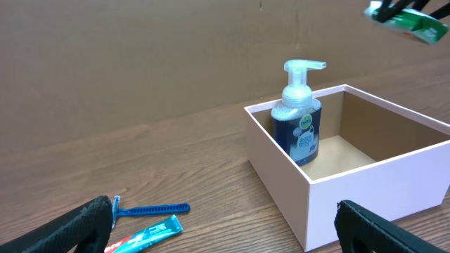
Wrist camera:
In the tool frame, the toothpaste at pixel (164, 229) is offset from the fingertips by 3 in left, 7 in down and 5 in forward.
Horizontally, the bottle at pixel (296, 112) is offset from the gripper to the right.
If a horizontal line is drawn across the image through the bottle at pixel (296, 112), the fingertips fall below it.
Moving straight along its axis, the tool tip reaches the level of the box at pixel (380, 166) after 4 in.
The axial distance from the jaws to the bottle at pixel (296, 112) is 9 in.
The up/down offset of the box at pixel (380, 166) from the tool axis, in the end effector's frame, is 2 in down.
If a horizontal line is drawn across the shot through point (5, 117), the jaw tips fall below it.
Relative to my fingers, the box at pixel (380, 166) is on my right.
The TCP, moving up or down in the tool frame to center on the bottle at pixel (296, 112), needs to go 2 in down.
